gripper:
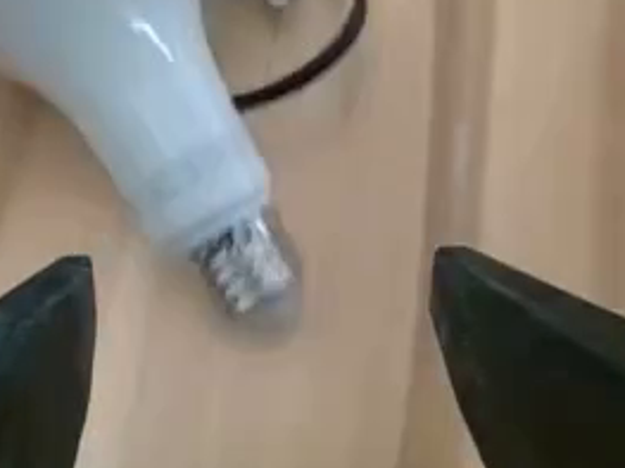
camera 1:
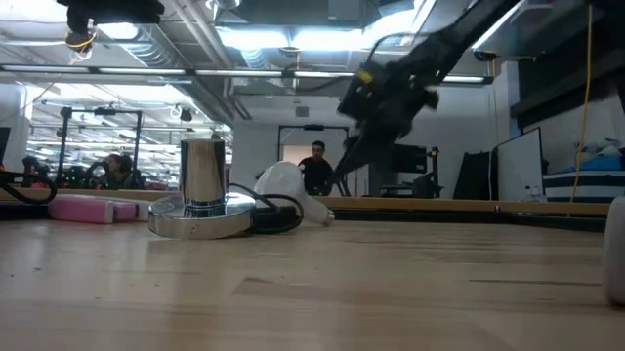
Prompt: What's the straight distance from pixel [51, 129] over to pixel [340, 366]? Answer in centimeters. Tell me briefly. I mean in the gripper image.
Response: It comes to 9.8 cm.

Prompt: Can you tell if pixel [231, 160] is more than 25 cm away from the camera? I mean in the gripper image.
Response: No.

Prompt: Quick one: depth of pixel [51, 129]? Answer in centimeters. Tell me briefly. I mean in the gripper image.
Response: Estimated at 19.9 cm.

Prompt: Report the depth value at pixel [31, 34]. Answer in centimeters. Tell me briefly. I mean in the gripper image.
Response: About 16.2 cm.

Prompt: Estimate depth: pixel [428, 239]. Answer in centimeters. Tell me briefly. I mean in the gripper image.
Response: About 19.1 cm from the camera.

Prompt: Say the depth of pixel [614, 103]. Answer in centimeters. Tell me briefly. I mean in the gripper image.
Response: 20.3 cm or so.

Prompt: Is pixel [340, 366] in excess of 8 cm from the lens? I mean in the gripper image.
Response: Yes.

